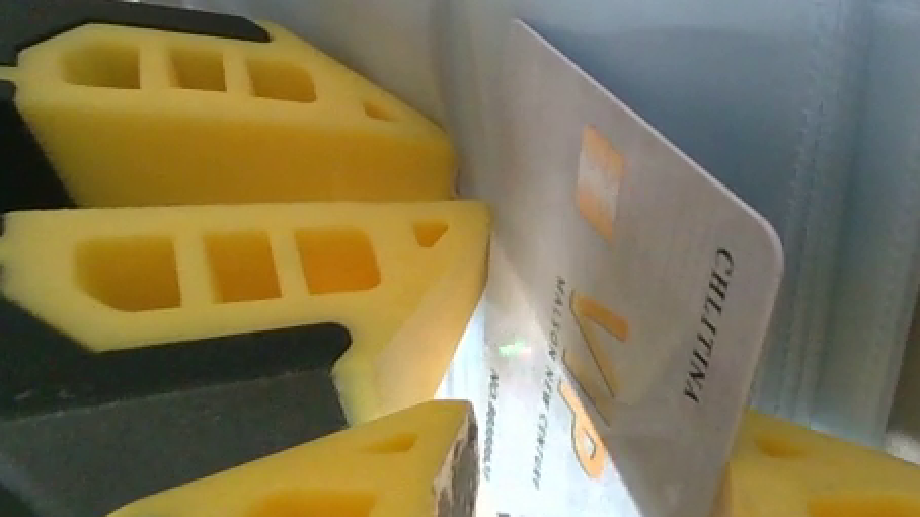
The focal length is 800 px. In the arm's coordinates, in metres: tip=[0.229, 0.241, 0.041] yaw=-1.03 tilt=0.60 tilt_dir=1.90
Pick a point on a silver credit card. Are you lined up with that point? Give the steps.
Silver credit card: at (641, 258)
Going straight down, the gripper lands at: (598, 428)
Offset right in the image: about 0.005 m
Offset up in the image: about 0.025 m
Image right, in the arm's axes = (cos(yaw), sin(yaw)) = (cos(-1.03), sin(-1.03)) = (0.515, -0.857)
Image up, in the arm's axes = (-sin(yaw), cos(yaw)) = (0.857, 0.515)
Move = offset right * image right + offset up * image up = 0.005 * (0.515, -0.857) + 0.025 * (0.857, 0.515) = (0.024, 0.009) m
New position = tip + move = (0.229, 0.241) + (0.024, 0.009) = (0.253, 0.250) m
Length of the move = sqrt(0.024^2 + 0.009^2) = 0.026 m
Lined up (within 0.02 m)? 0.026 >= 0.02, so no
